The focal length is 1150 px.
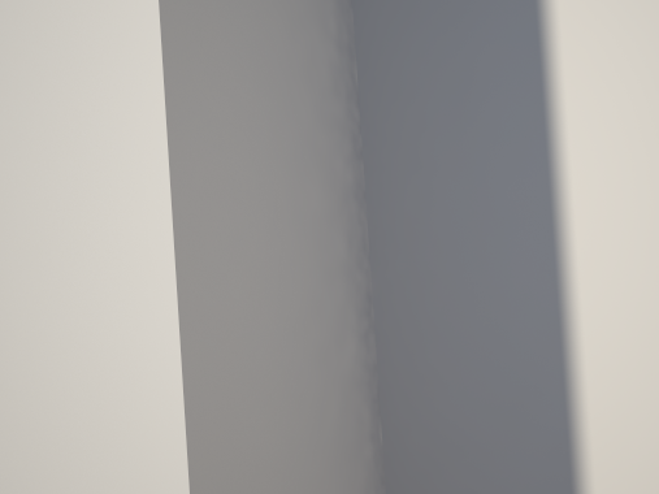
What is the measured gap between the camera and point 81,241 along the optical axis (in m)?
0.62

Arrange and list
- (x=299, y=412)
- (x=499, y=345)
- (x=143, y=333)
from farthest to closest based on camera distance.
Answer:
(x=499, y=345) > (x=299, y=412) > (x=143, y=333)

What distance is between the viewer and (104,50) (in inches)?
24.3

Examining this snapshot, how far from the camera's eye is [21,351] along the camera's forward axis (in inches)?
25.3

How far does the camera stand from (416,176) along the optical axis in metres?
0.75

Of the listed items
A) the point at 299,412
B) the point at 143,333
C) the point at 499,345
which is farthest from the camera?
the point at 499,345

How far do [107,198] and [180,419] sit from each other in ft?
0.40

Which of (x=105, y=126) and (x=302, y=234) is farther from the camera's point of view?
(x=302, y=234)

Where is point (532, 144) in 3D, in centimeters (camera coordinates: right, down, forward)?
(13, -6, 72)

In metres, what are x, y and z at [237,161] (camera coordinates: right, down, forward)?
(-0.05, -0.05, 0.65)

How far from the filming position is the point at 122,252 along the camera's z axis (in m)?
0.61

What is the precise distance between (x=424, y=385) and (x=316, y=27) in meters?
0.24

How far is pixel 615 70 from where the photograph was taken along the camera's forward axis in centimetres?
69

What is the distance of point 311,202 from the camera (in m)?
0.71

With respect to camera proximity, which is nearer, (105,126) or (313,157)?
(105,126)

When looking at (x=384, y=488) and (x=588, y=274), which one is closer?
(x=588, y=274)

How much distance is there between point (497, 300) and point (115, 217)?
0.82 ft

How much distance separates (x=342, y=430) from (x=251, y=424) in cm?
10

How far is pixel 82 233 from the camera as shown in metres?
0.62

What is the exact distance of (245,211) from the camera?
649mm

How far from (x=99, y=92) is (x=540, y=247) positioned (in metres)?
0.28

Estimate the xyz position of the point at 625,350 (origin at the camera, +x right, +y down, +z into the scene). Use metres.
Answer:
(0.18, 0.06, 0.68)

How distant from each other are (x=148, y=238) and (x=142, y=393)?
8cm
